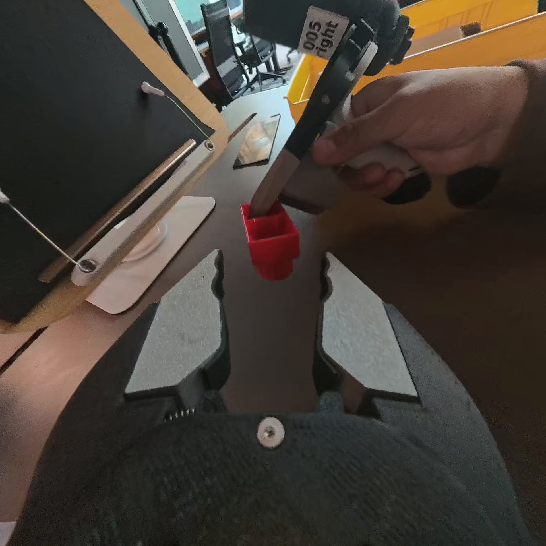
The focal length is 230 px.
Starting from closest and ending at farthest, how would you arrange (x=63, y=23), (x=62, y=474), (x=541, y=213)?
(x=62, y=474) → (x=541, y=213) → (x=63, y=23)

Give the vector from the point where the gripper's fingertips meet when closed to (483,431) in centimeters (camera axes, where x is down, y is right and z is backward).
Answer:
(5.2, 5.0, 9.9)

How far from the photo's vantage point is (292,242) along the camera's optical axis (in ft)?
0.46

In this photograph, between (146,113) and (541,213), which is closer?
(541,213)

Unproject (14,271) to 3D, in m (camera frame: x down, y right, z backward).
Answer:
(-0.001, -0.204, -0.180)

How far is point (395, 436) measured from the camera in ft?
0.16

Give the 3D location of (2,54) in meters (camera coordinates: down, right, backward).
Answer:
(-0.189, -0.234, -0.198)

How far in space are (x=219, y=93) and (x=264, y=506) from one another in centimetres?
295.3

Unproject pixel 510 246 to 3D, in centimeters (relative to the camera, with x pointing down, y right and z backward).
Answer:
(-2.1, 19.1, -18.4)

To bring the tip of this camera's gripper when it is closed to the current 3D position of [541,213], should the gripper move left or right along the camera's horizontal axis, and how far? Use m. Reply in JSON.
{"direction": "right", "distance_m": 0.225}

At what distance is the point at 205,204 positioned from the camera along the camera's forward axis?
0.38m

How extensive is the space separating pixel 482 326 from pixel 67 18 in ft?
1.52

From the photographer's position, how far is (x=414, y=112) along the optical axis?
0.477 feet

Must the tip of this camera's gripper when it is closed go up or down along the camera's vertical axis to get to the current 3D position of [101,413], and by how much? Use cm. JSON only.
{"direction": "down", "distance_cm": 4.9}

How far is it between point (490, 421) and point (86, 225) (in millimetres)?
331

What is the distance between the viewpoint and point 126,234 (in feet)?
0.70

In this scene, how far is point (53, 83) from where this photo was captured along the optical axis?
0.21m

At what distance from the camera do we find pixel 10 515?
0.18 m

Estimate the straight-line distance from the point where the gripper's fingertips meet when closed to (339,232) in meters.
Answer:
0.13

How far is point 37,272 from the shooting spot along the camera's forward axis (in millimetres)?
188

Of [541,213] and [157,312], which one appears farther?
[541,213]

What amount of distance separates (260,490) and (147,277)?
317 millimetres

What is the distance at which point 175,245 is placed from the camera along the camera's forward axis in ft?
1.09

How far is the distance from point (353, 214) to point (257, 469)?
25.8 centimetres

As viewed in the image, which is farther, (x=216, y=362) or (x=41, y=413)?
(x=41, y=413)

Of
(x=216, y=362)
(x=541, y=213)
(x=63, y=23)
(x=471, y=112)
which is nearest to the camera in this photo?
(x=216, y=362)

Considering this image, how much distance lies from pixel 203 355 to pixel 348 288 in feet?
0.21
